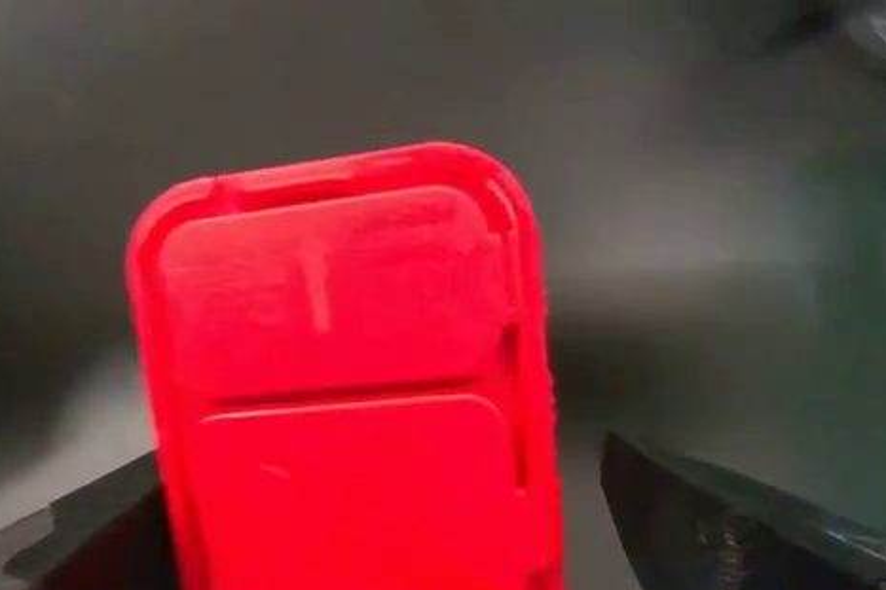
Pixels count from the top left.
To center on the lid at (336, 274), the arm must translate left.
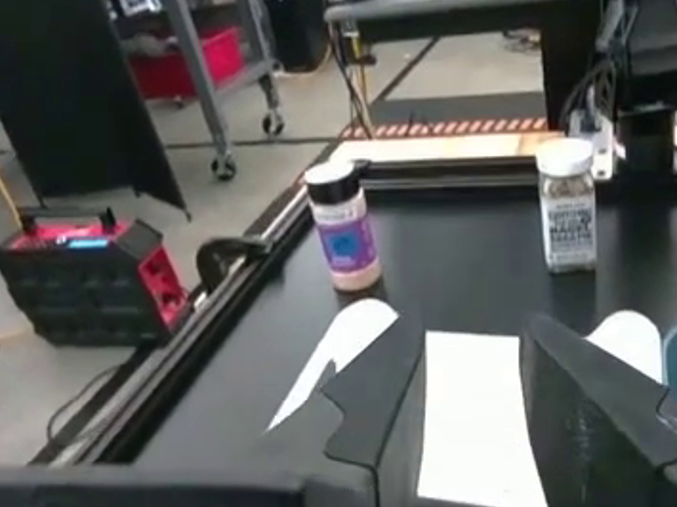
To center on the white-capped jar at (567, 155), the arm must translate right.
